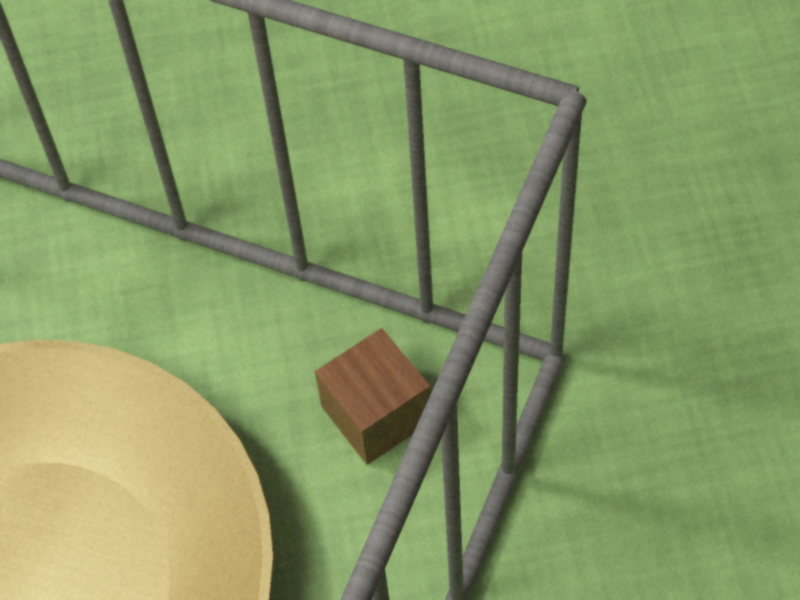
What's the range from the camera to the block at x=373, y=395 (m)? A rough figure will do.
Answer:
0.55 m
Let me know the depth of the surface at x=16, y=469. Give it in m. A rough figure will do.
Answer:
0.57 m
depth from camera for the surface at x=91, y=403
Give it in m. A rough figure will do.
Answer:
0.57 m
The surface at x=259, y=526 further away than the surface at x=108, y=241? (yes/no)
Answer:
no
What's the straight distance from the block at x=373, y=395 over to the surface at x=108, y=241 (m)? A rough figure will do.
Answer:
0.13 m
